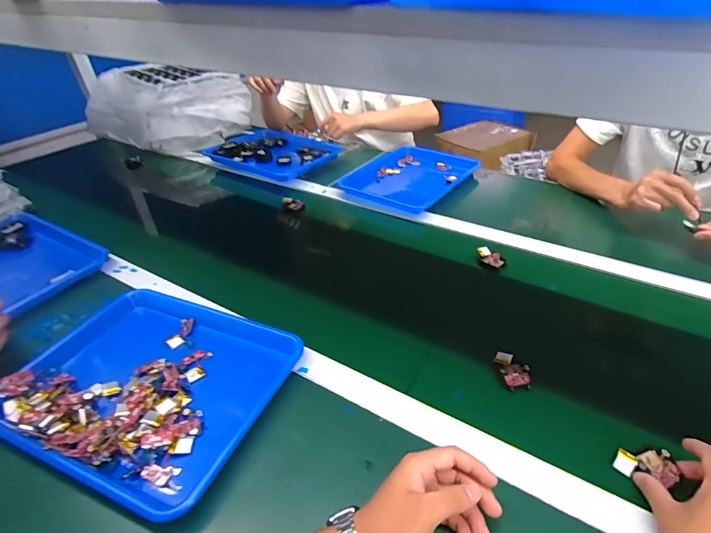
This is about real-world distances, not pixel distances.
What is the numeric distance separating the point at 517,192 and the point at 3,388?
102.6 cm

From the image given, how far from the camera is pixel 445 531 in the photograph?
380 millimetres

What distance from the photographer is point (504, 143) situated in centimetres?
223.1

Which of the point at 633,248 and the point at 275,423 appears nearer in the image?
the point at 275,423

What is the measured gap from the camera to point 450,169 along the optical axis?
102.8cm

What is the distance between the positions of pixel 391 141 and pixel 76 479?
45.95 inches

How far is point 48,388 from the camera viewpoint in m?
0.553

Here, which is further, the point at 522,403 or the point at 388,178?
the point at 388,178

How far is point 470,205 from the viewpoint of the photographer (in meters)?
1.029

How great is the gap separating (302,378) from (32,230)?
2.529 ft

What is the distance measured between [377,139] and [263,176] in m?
0.424

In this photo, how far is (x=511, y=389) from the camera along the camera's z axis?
0.494 m

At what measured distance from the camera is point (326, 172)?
106.2cm

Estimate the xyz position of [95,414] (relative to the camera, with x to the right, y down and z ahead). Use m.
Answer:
(-0.310, 0.177, 0.508)

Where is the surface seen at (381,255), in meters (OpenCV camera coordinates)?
(0.108, -0.044, 1.563)

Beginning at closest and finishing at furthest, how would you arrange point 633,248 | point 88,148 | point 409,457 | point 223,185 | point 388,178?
point 409,457
point 633,248
point 388,178
point 223,185
point 88,148

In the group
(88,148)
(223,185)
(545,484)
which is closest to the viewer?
(545,484)

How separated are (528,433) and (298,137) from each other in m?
1.018

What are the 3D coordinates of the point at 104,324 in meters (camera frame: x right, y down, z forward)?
(-0.369, 0.085, 0.625)

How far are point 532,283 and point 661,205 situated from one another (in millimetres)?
285

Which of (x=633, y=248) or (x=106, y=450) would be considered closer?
(x=106, y=450)

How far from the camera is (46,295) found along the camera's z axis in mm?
698

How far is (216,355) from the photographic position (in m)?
0.578
